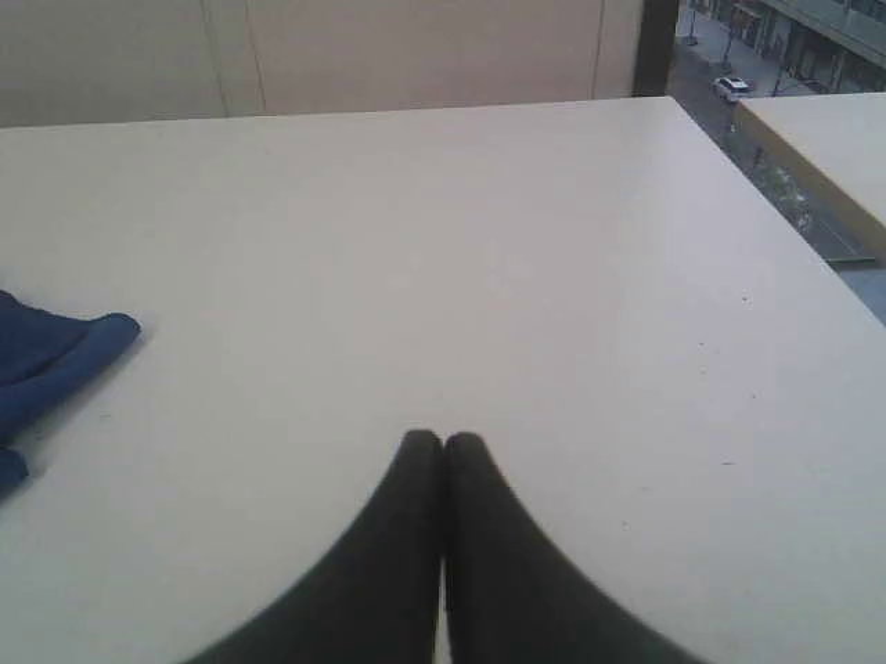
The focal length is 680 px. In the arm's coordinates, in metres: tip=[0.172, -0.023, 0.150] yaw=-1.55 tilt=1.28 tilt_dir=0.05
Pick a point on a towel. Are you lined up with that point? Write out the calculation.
Towel: at (56, 360)
Spot straight below the gripper: below the picture
Offset right in the picture ≈ -0.221 m
Offset up in the picture ≈ 0.207 m
Picture right, in the arm's axes = (cos(yaw), sin(yaw)) = (cos(-1.55), sin(-1.55)) = (0.021, -1.000)
Picture up, in the arm's axes = (-sin(yaw), cos(yaw)) = (1.000, 0.021)
Move = offset right × picture right + offset up × picture up = -0.221 × (0.021, -1.000) + 0.207 × (1.000, 0.021) = (0.202, 0.225) m
Goal = tip + move = (0.172, -0.023) + (0.202, 0.225) = (0.374, 0.202) m
Distance to move = √(0.202² + 0.225²) = 0.302 m
Lined up (within 0.02 m)? 0.302 ≥ 0.02, so no
